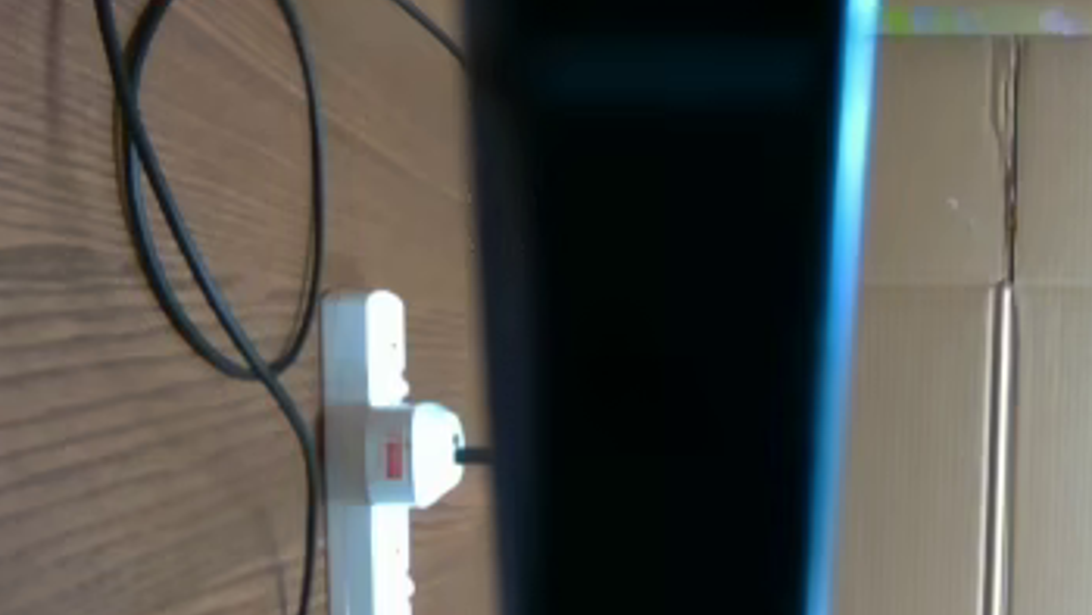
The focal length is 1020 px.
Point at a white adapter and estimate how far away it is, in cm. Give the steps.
Position in the image: (391, 435)
Endpoints: (326, 494), (441, 494)
Size in the image = 441 − 326 = 115 px
Physical size ≈ 5.5 cm
Depth = focal length × physical size ÷ size in the image = 1020 × 5.5 ÷ 115 = 48.8 cm
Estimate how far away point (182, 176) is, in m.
0.369
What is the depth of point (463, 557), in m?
0.744
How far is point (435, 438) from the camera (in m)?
0.495
